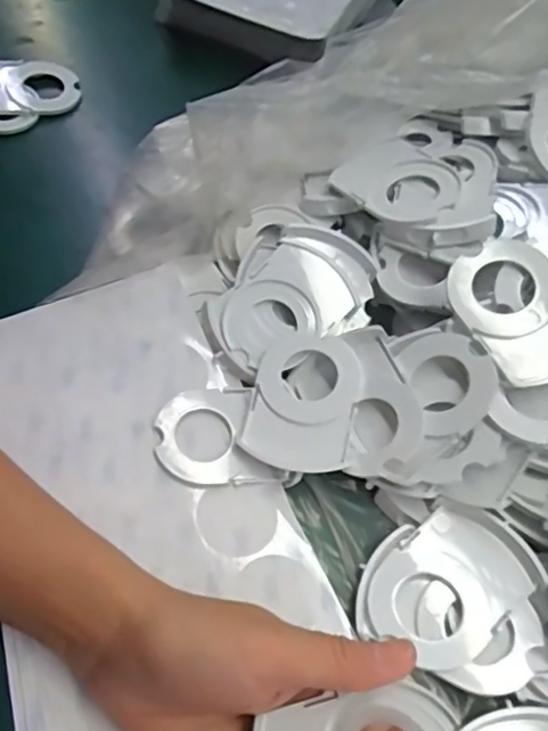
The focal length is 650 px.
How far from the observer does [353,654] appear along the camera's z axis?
23.9cm

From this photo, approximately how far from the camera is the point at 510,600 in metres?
0.311

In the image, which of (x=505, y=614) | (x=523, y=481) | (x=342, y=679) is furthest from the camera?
(x=523, y=481)

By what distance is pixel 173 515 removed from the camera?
0.320 metres

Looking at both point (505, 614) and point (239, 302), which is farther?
point (239, 302)

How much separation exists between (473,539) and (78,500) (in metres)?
0.194

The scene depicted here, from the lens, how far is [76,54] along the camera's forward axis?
0.506 meters

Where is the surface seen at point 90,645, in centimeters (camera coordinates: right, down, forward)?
(-7.2, 11.0, 24.7)

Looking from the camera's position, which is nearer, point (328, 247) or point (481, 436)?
point (481, 436)

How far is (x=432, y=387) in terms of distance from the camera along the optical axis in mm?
343

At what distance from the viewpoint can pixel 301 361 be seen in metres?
0.363

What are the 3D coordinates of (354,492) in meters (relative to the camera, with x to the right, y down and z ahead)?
(0.041, 0.067, 0.345)

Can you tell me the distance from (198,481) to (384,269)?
16.5 centimetres

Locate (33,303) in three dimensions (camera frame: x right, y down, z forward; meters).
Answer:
(-0.140, -0.036, 0.366)

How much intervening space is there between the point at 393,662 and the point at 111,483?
0.518ft

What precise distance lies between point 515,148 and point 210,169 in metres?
0.186

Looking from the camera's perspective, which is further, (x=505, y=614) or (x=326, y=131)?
(x=326, y=131)

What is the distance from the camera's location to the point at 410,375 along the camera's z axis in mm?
346

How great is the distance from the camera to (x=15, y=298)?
36.4 cm

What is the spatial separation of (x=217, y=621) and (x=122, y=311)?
19.5cm

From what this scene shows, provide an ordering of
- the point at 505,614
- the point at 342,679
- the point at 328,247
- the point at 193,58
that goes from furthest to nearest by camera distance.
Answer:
the point at 193,58 → the point at 328,247 → the point at 505,614 → the point at 342,679

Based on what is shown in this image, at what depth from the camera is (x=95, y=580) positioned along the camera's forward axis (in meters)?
0.249

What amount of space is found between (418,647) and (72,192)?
1.101 ft
